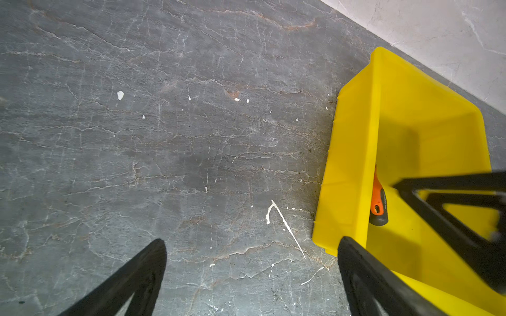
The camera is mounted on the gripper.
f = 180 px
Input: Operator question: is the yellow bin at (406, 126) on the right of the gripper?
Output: yep
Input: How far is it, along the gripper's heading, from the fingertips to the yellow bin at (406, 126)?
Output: Still 22.1cm.
